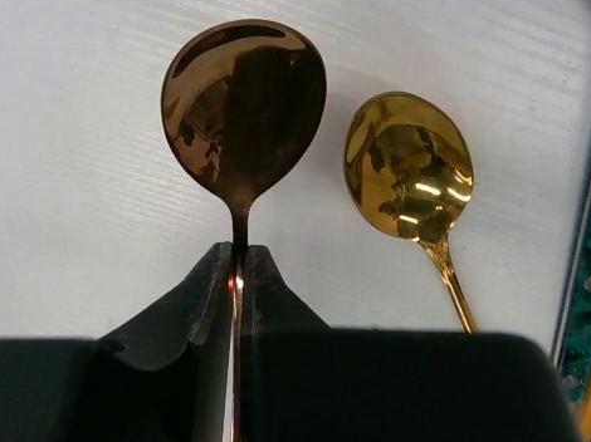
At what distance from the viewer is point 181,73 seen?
114 mm

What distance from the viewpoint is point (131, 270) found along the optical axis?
0.211m

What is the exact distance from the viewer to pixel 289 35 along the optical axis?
0.362 feet

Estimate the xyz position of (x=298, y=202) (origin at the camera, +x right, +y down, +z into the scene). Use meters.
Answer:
(0.001, -0.007, 0.192)

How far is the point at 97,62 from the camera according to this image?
176mm

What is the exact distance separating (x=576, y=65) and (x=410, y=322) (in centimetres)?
11.2

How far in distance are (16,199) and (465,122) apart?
0.601 ft

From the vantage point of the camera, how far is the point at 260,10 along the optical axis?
16.5 cm

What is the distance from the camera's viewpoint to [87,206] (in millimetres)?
200

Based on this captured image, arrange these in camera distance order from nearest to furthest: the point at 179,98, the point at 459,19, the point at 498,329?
1. the point at 179,98
2. the point at 459,19
3. the point at 498,329

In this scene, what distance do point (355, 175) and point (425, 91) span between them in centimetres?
3.9

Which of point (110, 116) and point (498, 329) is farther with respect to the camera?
point (498, 329)

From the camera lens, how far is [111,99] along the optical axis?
0.595 feet

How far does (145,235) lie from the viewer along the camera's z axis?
20.4 cm

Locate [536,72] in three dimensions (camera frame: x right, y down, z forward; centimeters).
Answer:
(8.0, -5.0, 16.7)

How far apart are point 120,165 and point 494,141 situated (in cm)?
14.1

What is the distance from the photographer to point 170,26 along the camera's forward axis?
170mm

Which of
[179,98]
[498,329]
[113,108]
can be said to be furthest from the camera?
[498,329]

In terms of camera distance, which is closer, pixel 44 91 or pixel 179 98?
pixel 179 98

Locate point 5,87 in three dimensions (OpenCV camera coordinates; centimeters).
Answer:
(-11.5, -5.3, 18.3)

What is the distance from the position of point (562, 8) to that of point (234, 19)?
106 millimetres

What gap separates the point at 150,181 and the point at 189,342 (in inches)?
4.97

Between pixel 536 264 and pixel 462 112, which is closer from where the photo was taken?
pixel 462 112
